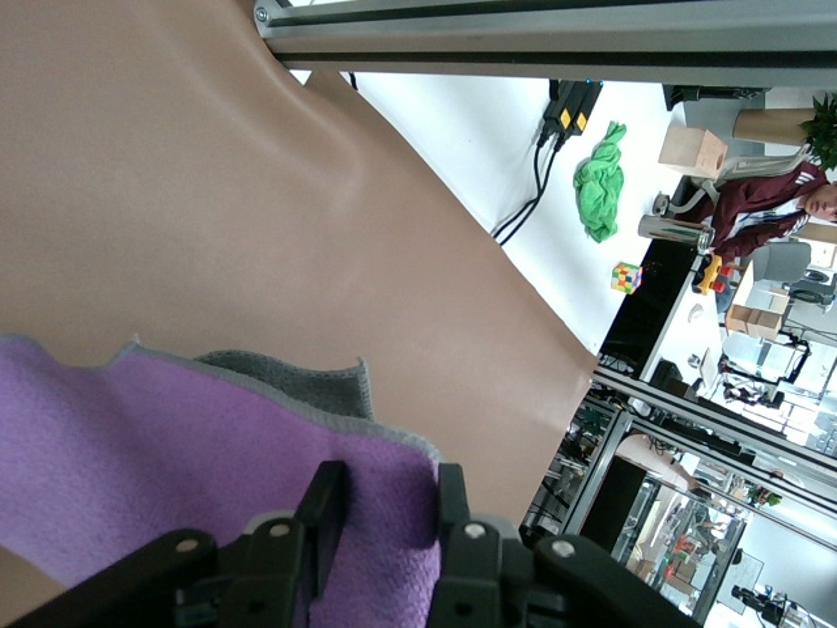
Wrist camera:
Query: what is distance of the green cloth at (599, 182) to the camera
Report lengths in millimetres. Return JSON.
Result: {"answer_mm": 977}
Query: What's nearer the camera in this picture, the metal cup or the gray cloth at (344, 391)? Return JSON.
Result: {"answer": "gray cloth"}
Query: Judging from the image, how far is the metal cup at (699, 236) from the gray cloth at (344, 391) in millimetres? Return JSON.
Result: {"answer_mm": 1192}
